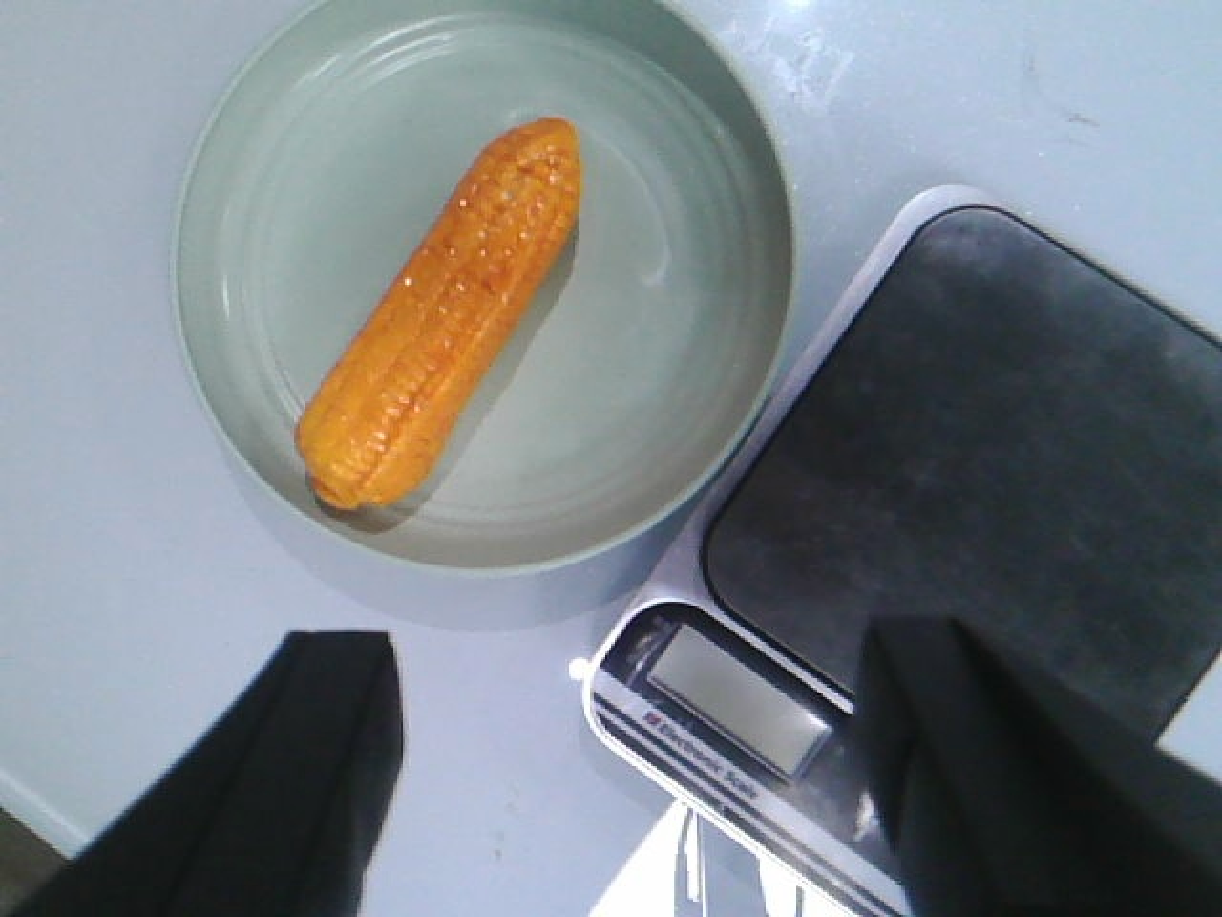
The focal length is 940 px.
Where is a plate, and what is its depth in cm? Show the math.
Position in the image: (631, 381)
Edge pixels: (176, 285), (789, 285)
Apparent size = 789 - 176 = 613 px
Real size ~ 19.4 cm
Distance = focal length * real size / apparent size = 940 * 19.4 / 613 = 29.7 cm
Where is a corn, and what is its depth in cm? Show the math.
Position in the image: (379, 419)
Edge pixels: (327, 500), (573, 130)
Apparent size = sqrt((573 - 327)**2 + (500 - 130)**2) = 444 px
Real size ~ 13.5 cm
Distance = focal length * real size / apparent size = 940 * 13.5 / 444 = 28.6 cm
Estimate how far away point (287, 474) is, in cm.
30.2
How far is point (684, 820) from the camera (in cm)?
31.1
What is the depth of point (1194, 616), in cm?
26.5
